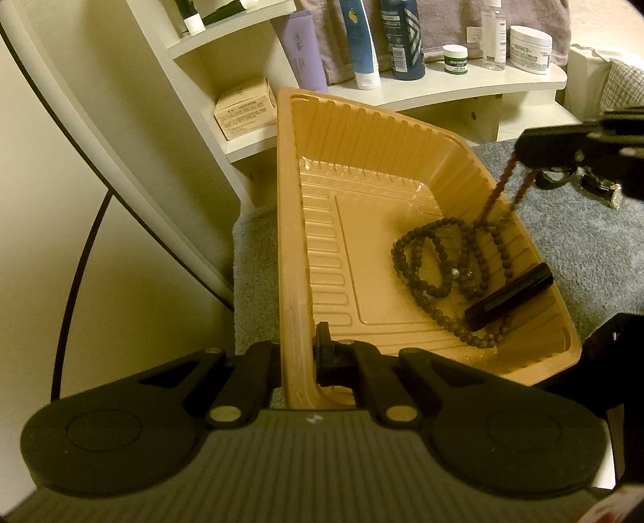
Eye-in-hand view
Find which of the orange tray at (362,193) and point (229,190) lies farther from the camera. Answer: I think point (229,190).
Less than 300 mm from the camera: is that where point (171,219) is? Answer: nope
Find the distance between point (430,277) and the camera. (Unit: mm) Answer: About 233 mm from the camera.
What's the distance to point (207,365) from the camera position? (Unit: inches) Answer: That's 3.0 in.
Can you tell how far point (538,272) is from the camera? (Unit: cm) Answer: The camera is 17.2 cm from point (538,272).
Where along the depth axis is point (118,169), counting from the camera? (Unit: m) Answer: 0.325 m or so.
